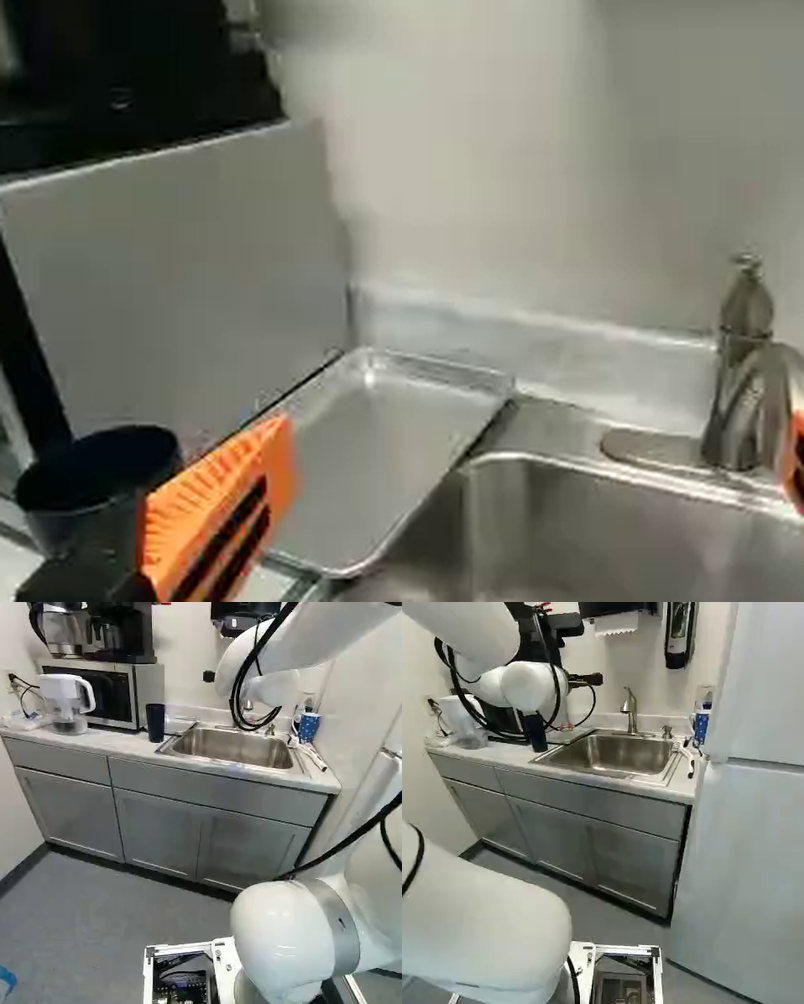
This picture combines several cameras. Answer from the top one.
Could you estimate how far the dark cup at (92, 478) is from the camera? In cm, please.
47.7 centimetres
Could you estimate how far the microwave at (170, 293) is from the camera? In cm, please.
61.1 centimetres
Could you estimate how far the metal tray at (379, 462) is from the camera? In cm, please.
67.6 centimetres
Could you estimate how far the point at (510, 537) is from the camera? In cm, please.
67.9 centimetres
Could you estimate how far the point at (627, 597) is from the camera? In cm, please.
62.8 centimetres
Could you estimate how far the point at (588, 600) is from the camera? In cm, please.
65.4 centimetres
